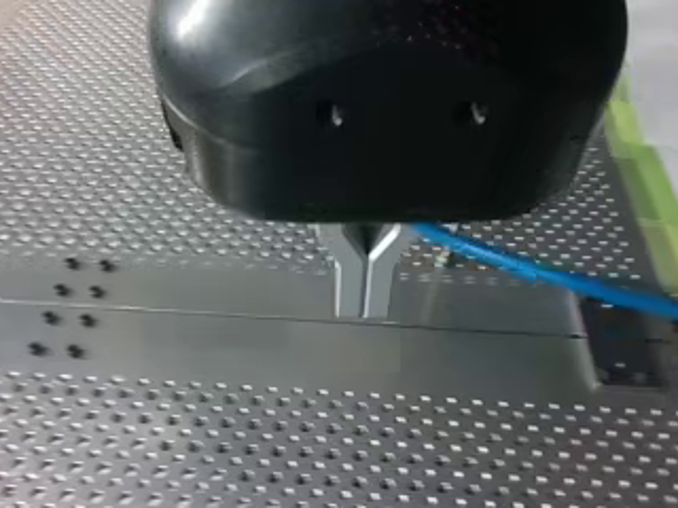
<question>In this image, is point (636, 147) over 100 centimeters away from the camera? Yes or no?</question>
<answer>no</answer>
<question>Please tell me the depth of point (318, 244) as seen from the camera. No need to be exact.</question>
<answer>~60 centimeters</answer>
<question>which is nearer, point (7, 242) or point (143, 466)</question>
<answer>point (143, 466)</answer>
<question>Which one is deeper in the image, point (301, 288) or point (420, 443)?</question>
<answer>point (301, 288)</answer>
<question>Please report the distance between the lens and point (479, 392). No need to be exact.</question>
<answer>~51 centimeters</answer>
